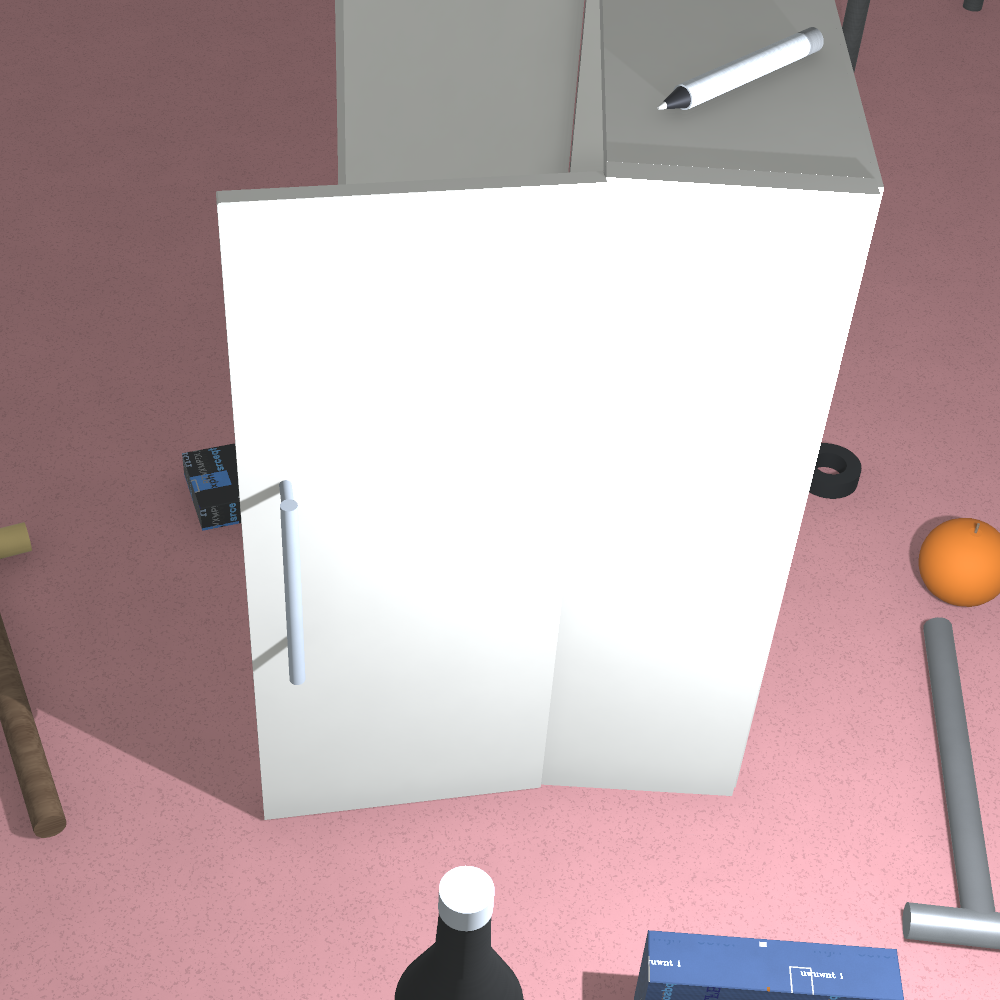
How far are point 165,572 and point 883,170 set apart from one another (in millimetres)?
1084

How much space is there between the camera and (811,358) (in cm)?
99.4

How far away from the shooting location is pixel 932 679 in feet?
4.51

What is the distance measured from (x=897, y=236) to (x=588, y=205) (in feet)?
3.58

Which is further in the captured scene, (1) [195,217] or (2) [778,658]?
(1) [195,217]

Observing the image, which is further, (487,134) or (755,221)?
(487,134)

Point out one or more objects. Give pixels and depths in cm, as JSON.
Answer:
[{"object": "hammer", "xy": [961, 812], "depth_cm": 126.4}]

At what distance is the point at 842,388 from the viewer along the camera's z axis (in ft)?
5.55

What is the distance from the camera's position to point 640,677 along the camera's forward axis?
3.938 ft

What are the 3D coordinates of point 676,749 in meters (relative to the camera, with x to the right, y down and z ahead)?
(0.138, 0.195, 1.256)

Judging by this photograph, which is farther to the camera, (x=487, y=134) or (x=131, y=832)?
(x=487, y=134)

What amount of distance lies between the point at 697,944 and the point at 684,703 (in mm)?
196

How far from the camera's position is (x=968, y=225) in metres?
1.94

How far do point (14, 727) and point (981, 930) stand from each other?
2.482ft

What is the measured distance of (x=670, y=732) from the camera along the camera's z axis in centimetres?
124.2

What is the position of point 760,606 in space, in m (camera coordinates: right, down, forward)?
(0.185, 0.076, 1.144)

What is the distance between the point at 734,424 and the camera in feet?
3.39

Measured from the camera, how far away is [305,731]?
1186 millimetres
